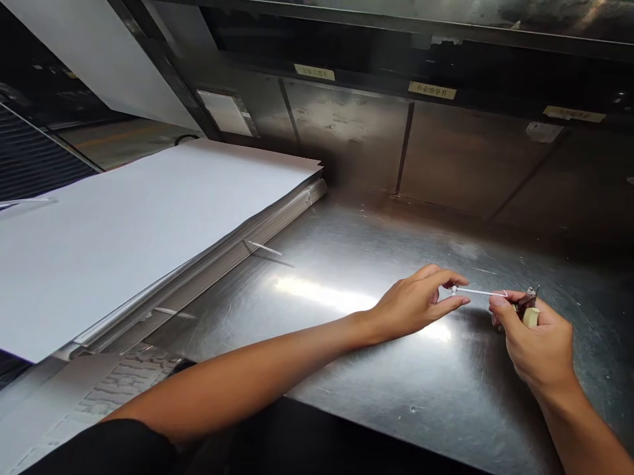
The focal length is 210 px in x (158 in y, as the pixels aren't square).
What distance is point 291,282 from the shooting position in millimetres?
401

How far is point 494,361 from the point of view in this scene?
0.24m

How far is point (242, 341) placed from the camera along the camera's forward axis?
35.2cm

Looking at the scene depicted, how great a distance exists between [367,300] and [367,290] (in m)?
0.02

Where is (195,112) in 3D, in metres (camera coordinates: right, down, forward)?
(-0.271, -0.403, 0.642)

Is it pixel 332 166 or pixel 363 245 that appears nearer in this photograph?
pixel 363 245

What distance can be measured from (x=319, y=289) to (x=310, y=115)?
1.489ft

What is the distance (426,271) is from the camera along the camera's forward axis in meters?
0.26

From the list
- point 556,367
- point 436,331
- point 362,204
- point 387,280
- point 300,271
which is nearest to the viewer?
point 556,367

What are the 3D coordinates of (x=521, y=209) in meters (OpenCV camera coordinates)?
(0.476, -0.089, 0.373)

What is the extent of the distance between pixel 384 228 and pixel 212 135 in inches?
22.91

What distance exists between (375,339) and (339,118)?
20.02 inches

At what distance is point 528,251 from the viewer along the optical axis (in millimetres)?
337

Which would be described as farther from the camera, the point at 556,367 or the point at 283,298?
the point at 283,298

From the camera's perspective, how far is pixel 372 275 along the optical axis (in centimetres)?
37.2

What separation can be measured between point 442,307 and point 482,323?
134 mm

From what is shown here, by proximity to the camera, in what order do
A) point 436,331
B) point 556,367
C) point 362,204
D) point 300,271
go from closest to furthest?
point 556,367 < point 436,331 < point 300,271 < point 362,204

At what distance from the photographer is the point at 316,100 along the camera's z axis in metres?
0.43

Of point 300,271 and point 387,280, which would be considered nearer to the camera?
point 387,280

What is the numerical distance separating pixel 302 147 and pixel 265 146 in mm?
113

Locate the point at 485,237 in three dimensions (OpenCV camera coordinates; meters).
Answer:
(0.374, 0.001, 0.384)

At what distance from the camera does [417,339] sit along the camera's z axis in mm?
285

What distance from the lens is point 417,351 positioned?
27.5cm
